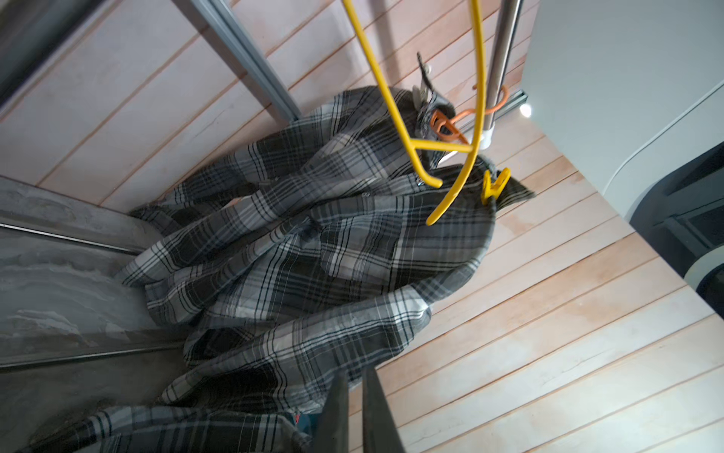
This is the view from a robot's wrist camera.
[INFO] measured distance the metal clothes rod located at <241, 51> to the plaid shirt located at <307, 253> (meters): 0.265
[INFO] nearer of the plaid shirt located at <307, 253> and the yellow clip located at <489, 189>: yellow clip
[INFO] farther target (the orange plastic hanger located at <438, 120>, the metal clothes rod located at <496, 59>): orange plastic hanger
